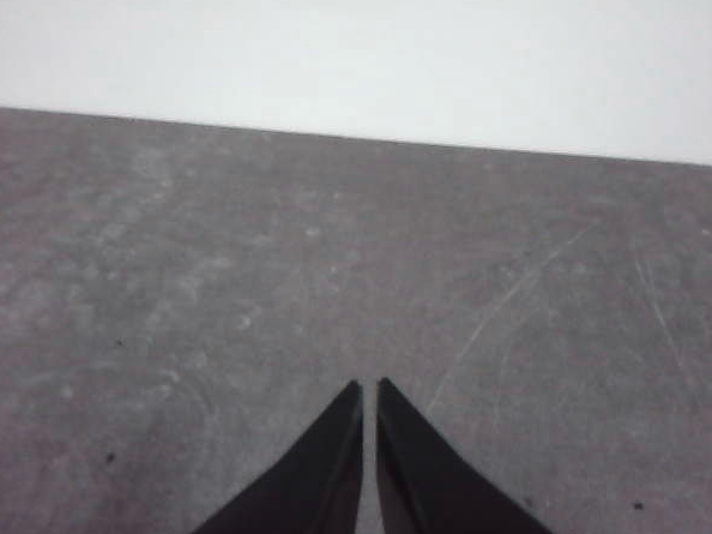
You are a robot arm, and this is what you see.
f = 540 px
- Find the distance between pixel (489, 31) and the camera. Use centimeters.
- 62 centimeters
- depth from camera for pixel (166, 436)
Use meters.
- 0.27 meters
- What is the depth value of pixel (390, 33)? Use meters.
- 0.62 meters
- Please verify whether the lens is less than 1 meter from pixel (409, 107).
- Yes
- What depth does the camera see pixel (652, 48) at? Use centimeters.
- 61 centimeters
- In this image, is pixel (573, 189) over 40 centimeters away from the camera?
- Yes
